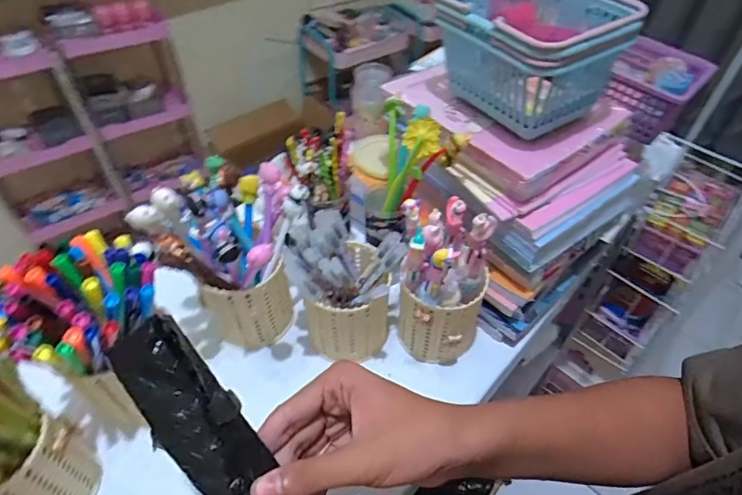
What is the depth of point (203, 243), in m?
0.393
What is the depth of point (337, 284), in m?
0.423
